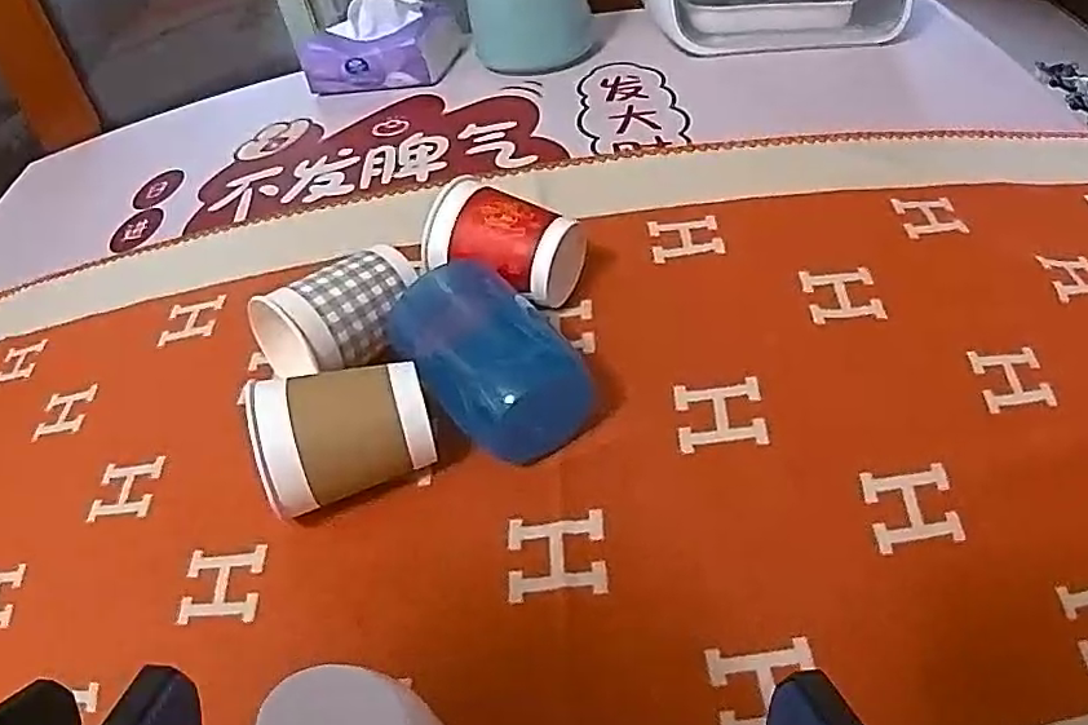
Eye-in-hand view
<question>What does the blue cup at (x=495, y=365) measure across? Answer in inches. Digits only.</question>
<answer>2.7</answer>
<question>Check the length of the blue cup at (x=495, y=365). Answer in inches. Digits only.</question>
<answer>4.6</answer>
